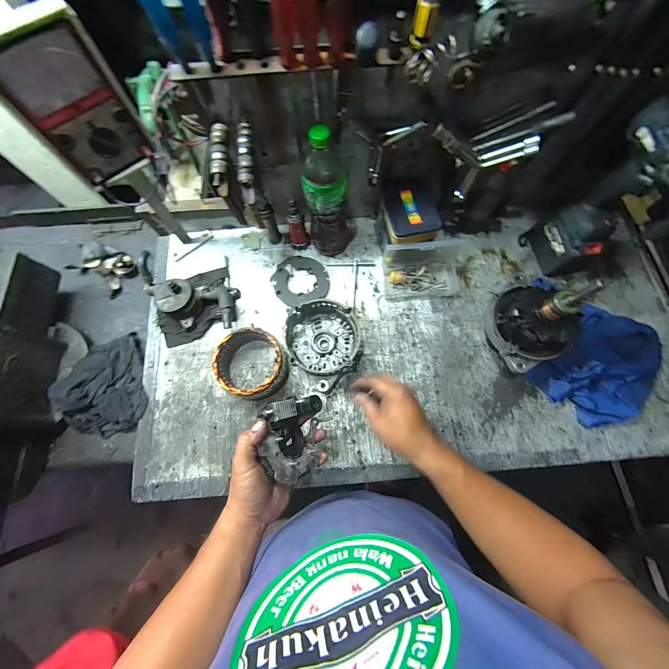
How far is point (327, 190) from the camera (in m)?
0.52
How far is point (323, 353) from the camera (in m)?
0.54
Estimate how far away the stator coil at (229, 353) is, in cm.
57.5
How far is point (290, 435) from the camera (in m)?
0.41
